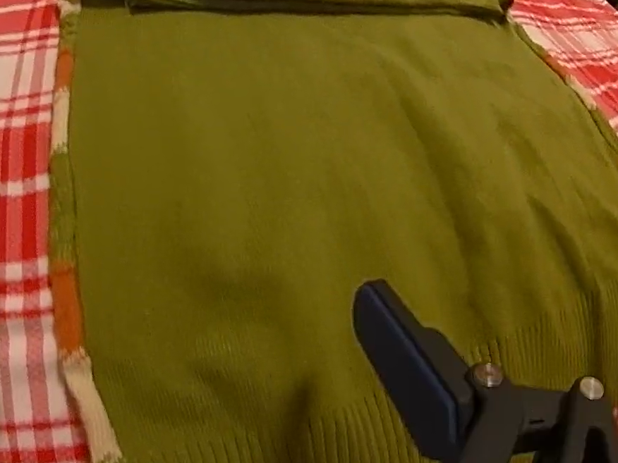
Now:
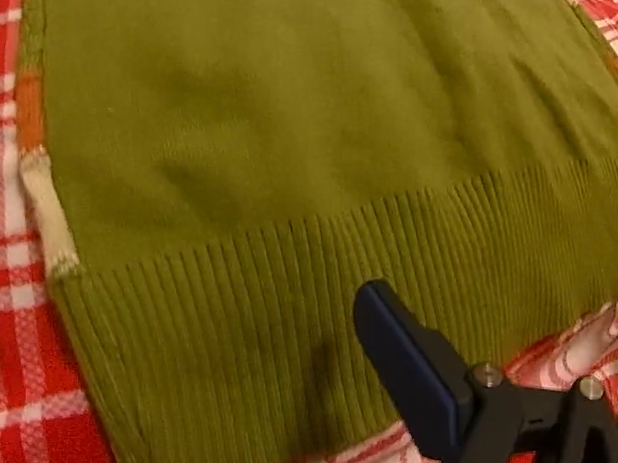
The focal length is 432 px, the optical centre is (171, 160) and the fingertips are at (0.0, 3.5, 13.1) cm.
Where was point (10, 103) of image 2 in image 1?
[46, 291]
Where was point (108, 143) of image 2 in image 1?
[144, 343]
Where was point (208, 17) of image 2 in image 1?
[237, 194]
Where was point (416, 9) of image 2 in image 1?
[443, 167]
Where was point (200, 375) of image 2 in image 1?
out of view
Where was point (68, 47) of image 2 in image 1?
[99, 230]
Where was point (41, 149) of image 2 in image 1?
[82, 351]
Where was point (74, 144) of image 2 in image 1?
[111, 343]
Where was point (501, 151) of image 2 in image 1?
[510, 314]
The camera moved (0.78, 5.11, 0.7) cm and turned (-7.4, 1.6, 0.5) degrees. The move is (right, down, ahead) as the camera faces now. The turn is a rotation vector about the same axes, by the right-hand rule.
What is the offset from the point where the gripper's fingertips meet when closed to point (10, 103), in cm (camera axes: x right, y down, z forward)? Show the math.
In image 1: (46, 291)
Lens distortion: too large to triangulate
Depth: about 15.2 cm
Right of the camera: about -6.0 cm
Down from the camera: about -2.1 cm
From the fingertips = (right, down, depth) - fingertips = (-6.0, -2.1, 15.2) - (0.0, 3.5, 13.1) = (-6.0, -5.6, 2.1) cm
Would the fingertips close on that exact spot? no
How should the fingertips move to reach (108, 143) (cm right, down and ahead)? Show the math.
In image 1: (144, 343)
Lens distortion: too large to triangulate
Depth: about 14.1 cm
Right of the camera = (x - centre x) * depth / focal length = (108 - 171) * 14.1 / 432 = -2.1 cm
Down from the camera = (y - centre y) * depth / focal length = (143 - 160) * 14.1 / 432 = -0.6 cm
From the fingertips = (right, down, depth) - fingertips = (-2.1, -0.6, 14.1) - (0.0, 3.5, 13.1) = (-2.1, -4.1, 1.0) cm
Would the fingertips close on that exact spot? no
